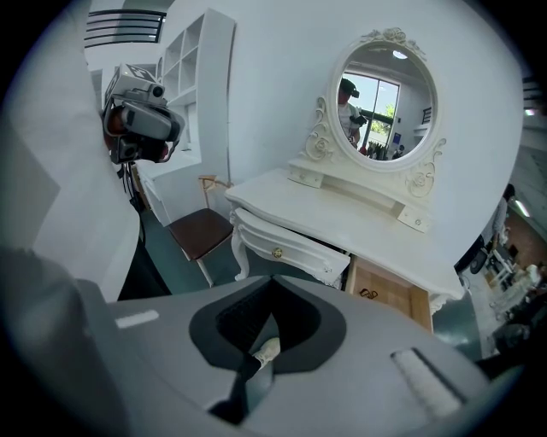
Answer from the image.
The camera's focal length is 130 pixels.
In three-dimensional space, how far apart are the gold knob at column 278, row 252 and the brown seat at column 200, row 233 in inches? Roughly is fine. 25 in.
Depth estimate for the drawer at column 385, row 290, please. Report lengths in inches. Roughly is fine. 13 in.
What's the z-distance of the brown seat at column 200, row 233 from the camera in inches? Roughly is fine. 31 in.
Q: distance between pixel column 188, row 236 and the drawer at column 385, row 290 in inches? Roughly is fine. 41 in.
